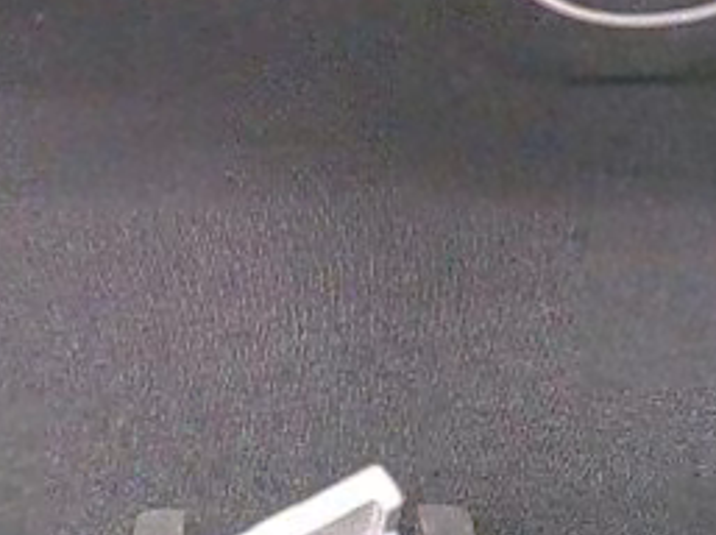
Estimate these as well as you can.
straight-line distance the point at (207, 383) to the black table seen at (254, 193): 5.0 centimetres
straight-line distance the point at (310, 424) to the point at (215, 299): 3.6 centimetres
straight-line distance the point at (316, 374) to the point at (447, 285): 3.5 centimetres
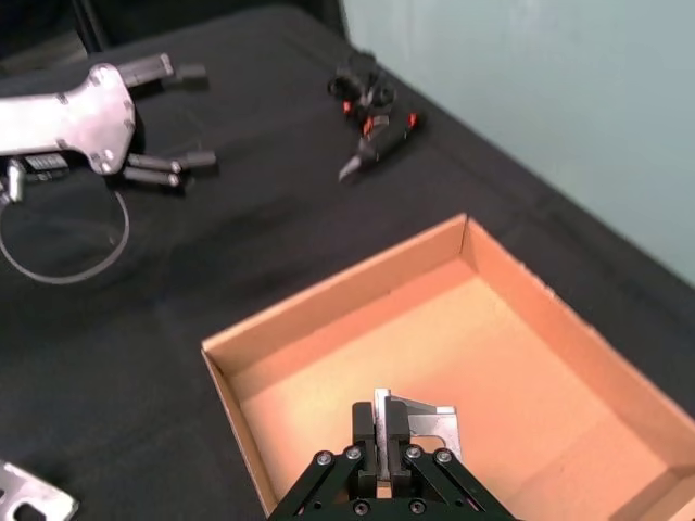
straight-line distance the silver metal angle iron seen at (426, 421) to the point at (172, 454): 17.7 centimetres
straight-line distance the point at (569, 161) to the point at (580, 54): 15.6 centimetres
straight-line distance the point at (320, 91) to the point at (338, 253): 25.0 centimetres
